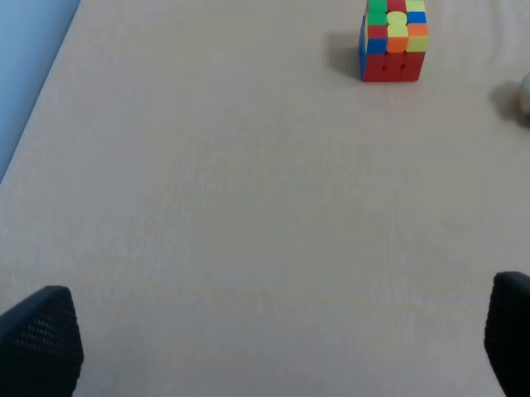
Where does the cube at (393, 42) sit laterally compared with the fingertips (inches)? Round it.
right 5 in
